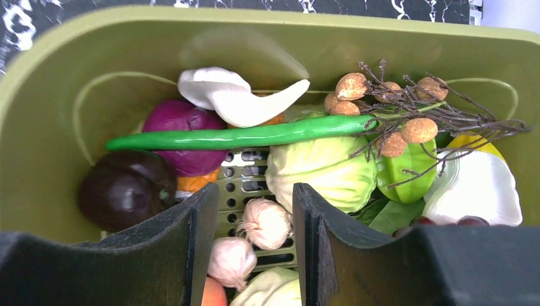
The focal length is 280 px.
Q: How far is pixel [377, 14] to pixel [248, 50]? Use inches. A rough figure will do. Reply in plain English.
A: Close to 10 inches.
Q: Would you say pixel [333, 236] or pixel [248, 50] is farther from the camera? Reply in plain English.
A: Looks like pixel [248, 50].
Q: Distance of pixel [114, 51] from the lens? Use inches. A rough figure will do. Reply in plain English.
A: I'd say 6 inches.
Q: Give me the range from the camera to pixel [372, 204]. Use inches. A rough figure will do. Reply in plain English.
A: The depth is 12 inches.
